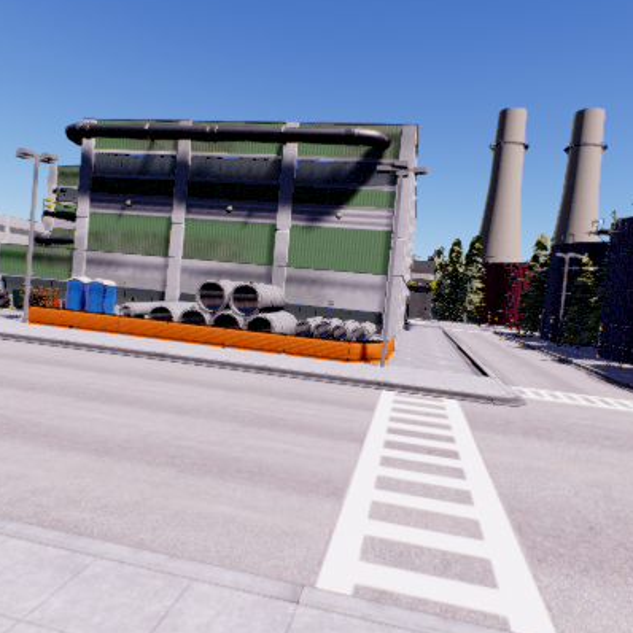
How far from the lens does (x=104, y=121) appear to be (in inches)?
1492

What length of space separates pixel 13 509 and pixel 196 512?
9.00ft

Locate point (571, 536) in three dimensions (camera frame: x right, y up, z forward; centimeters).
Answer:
(429, -370, 887)

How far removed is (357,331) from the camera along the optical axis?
31046 mm

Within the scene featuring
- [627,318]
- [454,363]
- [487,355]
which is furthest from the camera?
[627,318]

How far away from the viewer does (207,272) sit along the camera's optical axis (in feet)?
121

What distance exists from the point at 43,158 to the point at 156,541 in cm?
2907

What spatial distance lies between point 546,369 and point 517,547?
92.1 ft

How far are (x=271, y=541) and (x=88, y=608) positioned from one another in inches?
114

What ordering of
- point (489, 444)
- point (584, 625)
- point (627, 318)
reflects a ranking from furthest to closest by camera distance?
point (627, 318)
point (489, 444)
point (584, 625)

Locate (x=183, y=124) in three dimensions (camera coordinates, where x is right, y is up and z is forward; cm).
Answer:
(-977, 1406, 3649)

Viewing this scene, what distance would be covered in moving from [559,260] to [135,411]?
63.0m

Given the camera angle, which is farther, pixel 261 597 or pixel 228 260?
pixel 228 260

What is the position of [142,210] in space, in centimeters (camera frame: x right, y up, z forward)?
(-1316, 802, 3756)

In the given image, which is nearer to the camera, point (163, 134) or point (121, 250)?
point (163, 134)

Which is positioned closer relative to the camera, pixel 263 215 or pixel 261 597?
pixel 261 597

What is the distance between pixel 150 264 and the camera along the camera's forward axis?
37579 mm

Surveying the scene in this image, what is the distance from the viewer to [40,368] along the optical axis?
59.8ft

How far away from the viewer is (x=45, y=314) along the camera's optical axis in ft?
94.8

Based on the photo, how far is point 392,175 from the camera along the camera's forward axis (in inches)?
1348

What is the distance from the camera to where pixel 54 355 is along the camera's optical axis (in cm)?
2111

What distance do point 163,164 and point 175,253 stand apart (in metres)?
6.78

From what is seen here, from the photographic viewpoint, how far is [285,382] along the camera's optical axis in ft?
66.4
